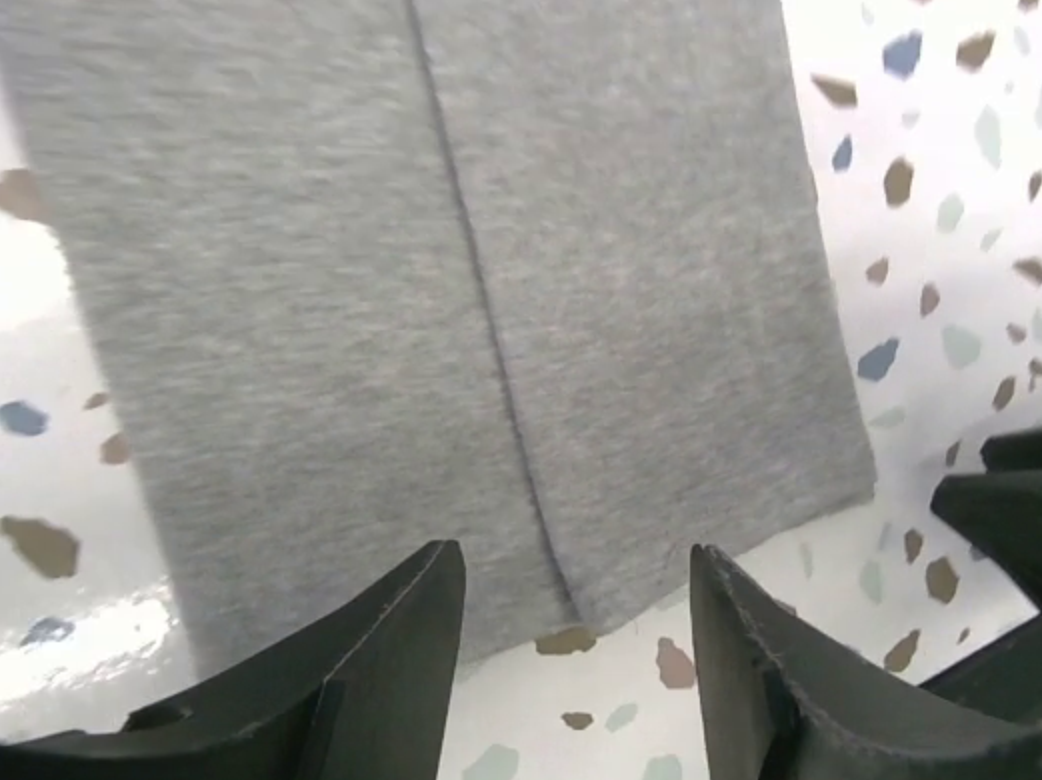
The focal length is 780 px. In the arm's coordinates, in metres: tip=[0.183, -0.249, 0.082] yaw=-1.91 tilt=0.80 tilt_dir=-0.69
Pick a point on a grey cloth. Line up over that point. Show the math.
Grey cloth: pixel (615, 81)
Spot straight below the gripper: (491, 489)
Offset right in the image ~ 0.038 m
Offset up in the image ~ 0.116 m
Image right, in the arm's axes = (cos(yaw), sin(yaw)) = (cos(-1.91), sin(-1.91)) = (-0.333, -0.943)
Image up, in the arm's axes = (-sin(yaw), cos(yaw)) = (0.943, -0.333)
Move = offset right * image right + offset up * image up = 0.038 * (-0.333, -0.943) + 0.116 * (0.943, -0.333) = (0.097, -0.074) m
Goal = tip + move = (0.183, -0.249) + (0.097, -0.074) = (0.280, -0.323) m
Distance to move = sqrt(0.097**2 + (-0.074)**2) = 0.122 m
Lined up before moving (within 0.02 m)? 0.122 >= 0.02, so no
